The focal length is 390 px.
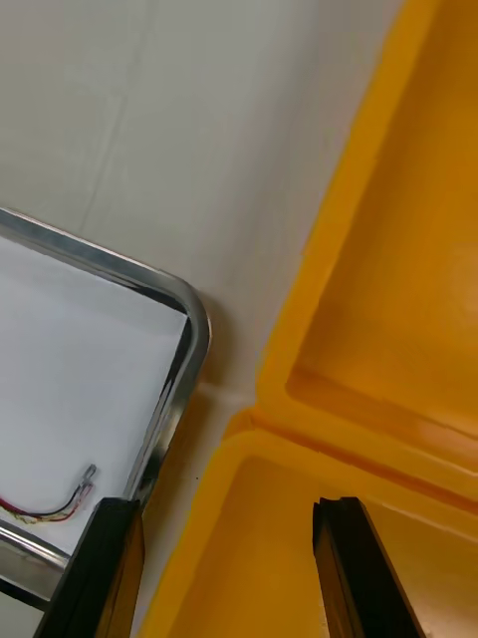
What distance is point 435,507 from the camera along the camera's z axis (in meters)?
0.207

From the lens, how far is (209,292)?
275 mm

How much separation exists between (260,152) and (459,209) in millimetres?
136

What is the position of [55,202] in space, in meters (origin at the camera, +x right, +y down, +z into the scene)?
(-0.125, -0.082, 0.278)

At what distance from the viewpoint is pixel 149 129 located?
0.268 metres

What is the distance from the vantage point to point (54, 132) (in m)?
0.274

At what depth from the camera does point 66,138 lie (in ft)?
0.896

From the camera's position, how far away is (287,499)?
0.282m

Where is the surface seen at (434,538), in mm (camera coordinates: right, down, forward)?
(144, 156, 275)

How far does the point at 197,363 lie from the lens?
248mm

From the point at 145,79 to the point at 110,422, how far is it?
24.2cm

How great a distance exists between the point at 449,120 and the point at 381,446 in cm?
20.9

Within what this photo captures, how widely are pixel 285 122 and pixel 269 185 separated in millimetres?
43

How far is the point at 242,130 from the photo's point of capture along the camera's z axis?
0.262 meters

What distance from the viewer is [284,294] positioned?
0.270 m

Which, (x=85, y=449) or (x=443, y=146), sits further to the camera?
(x=85, y=449)

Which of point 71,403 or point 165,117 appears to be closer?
point 165,117

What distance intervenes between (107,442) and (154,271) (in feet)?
0.446

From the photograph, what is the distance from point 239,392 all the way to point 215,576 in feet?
0.471

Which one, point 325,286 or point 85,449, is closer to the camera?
point 325,286

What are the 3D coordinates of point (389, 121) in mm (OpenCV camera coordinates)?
(78, -97, 190)
